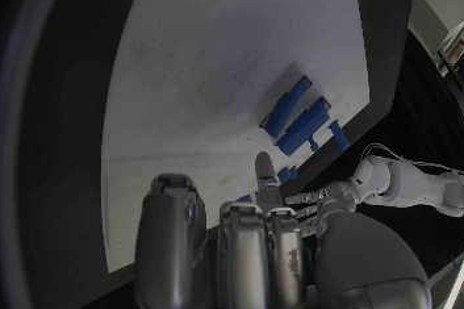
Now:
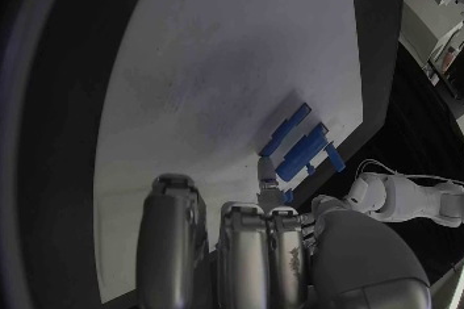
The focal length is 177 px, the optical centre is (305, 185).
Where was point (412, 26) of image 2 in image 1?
[422, 15]
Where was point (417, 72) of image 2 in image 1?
[426, 63]
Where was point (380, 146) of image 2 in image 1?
[386, 132]
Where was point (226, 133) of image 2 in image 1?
[227, 104]
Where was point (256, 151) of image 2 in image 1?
[258, 124]
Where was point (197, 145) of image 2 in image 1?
[198, 114]
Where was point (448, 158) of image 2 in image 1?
[454, 151]
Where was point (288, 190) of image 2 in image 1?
[292, 167]
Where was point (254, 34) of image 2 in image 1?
[254, 7]
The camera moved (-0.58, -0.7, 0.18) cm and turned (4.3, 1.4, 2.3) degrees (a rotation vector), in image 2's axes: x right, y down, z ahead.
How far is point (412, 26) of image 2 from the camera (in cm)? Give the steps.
Match in image 1: (422, 15)
Lens distortion: too large to triangulate
Estimated depth ≈ 103.8 cm
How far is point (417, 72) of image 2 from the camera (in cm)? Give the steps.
Match in image 1: (426, 63)
Lens distortion: too large to triangulate
Estimated depth ≈ 118.9 cm
